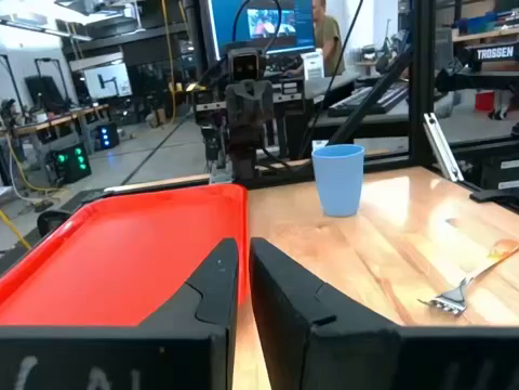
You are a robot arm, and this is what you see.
Q: To get rid of the blue cup with a single half-width crop, which side should I cut away, right or left?
A: Right
Q: If you push the blue cup toward the centre of the photo, on which side of it are you, left or right?
A: Right
